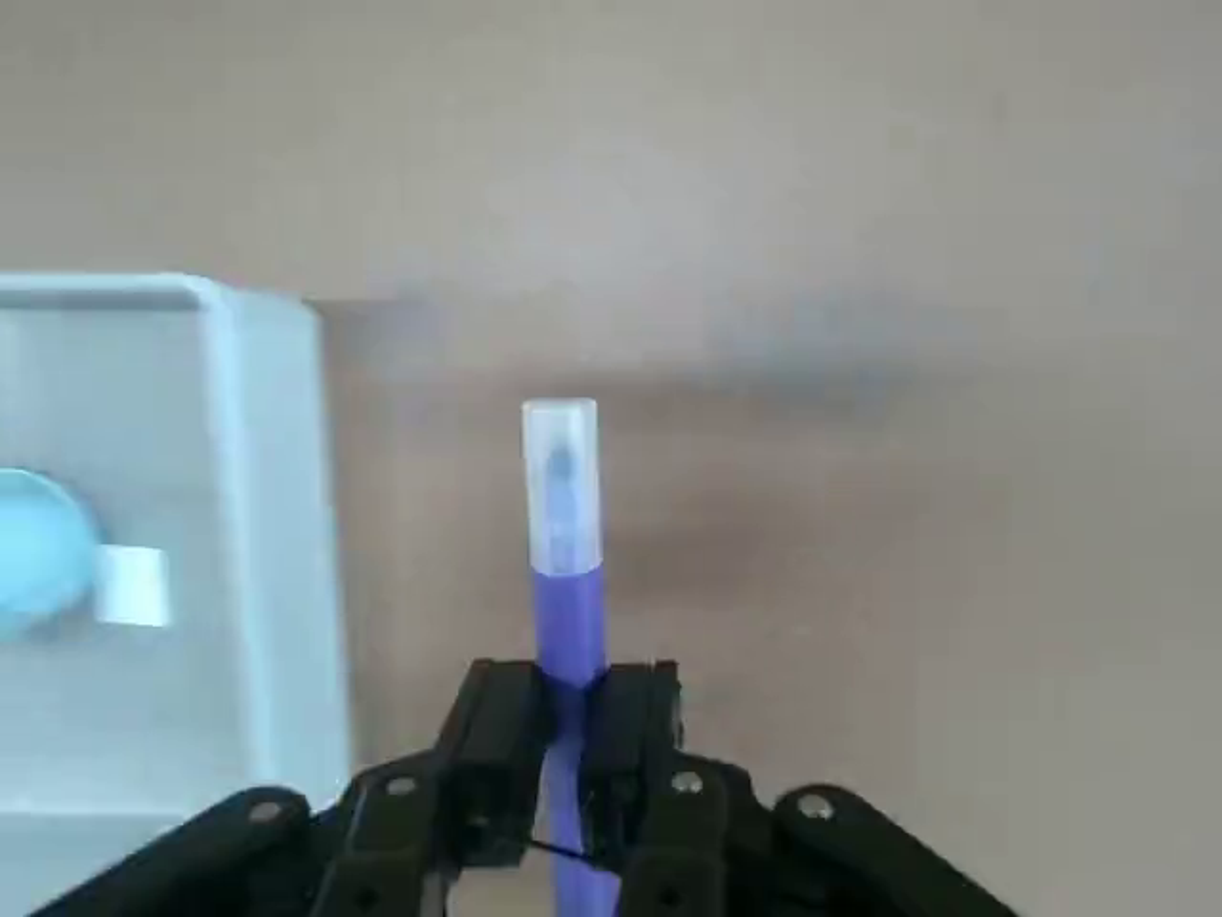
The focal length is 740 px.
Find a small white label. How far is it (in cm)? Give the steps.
Pixel: (134, 587)
Edges: (98, 585), (167, 585)
Span in the image = 167 - 98 = 69 px
Actual span: about 3.9 cm
Distance from the camera = focal length * actual span / span in the image = 740 * 3.9 / 69 = 41.8 cm
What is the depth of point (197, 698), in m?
0.41
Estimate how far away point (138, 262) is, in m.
0.36
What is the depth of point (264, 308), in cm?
30.8
